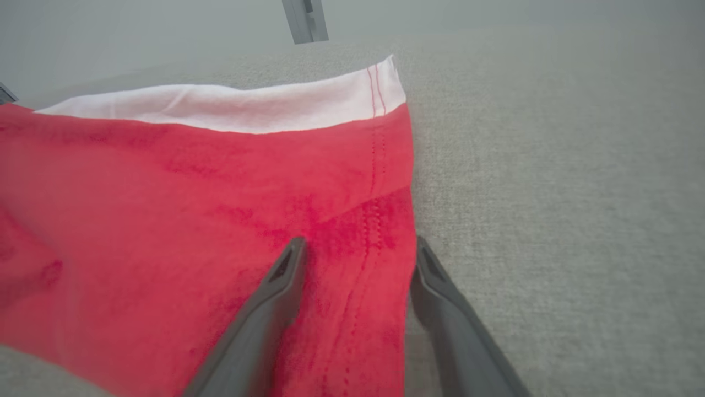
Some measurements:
[request] How much more depth does the spot at pixel (326, 48) have than the spot at pixel (654, 184)? Reply in plain English.
[reply] By about 14.5 cm.
[request] Guess how far the spot at pixel (384, 283) is from the lens. Reply in plain English.
[reply] Maybe 8.8 cm.
[request] Which one's nearer, the spot at pixel (537, 145) or the spot at pixel (543, 345)? Reply in plain English.
[reply] Going with the spot at pixel (543, 345).
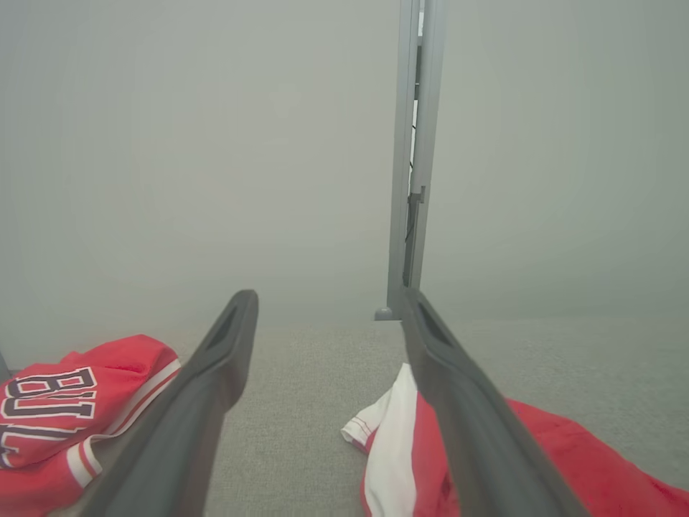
[request] How much more depth does the spot at pixel (508, 337) have than the spot at pixel (378, 437)? Reply in plain English.
[reply] By about 18.0 cm.
[request] Guess how far the spot at pixel (209, 250) is from the lens. Reply in plain English.
[reply] Maybe 71.8 cm.
[request] Which one's nearer, the spot at pixel (179, 406) or the spot at pixel (414, 49)? Reply in plain English.
[reply] Going with the spot at pixel (179, 406).
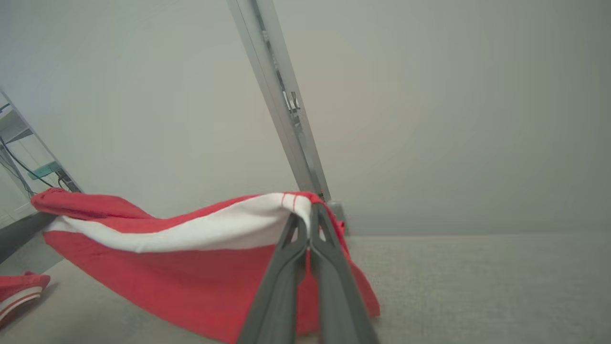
[request] Guess how far the spot at pixel (369, 250) is from the lens. Reply in plain English.
[reply] Maybe 25.1 cm.
[request] Which one's nearer, the spot at pixel (553, 265) or the spot at pixel (473, 231)? Reply in plain English.
[reply] Going with the spot at pixel (553, 265).
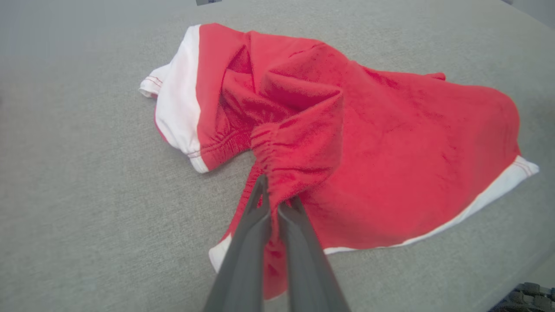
[request] Guess how far the spot at pixel (261, 28) is from the lens. Reply in plain English.
[reply] Maybe 26.9 cm.
